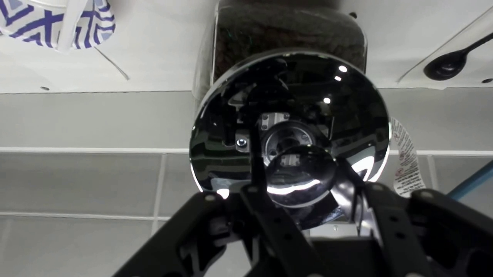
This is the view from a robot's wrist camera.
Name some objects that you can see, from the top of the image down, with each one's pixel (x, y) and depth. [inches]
blue white patterned cloth: [19, 20]; 11.5 in
clear container: [239, 30]; 9.1 in
black spoon: [446, 66]; 14.1 in
blue stick: [473, 179]; 8.5 in

